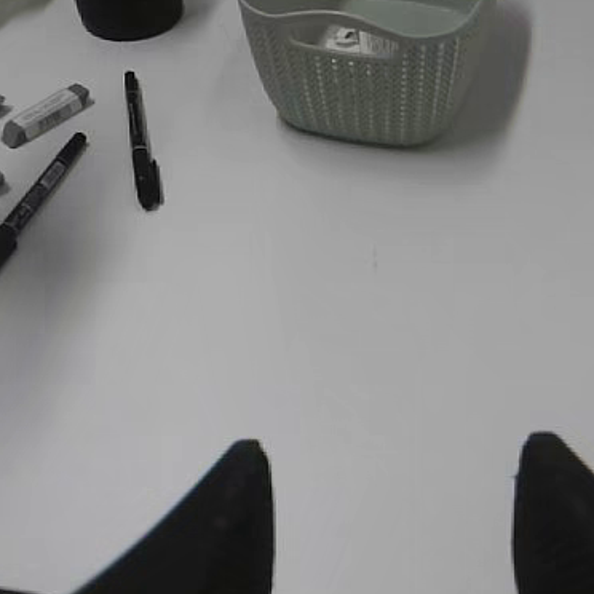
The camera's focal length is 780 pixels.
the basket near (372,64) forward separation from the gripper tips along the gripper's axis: 38.3 centimetres.
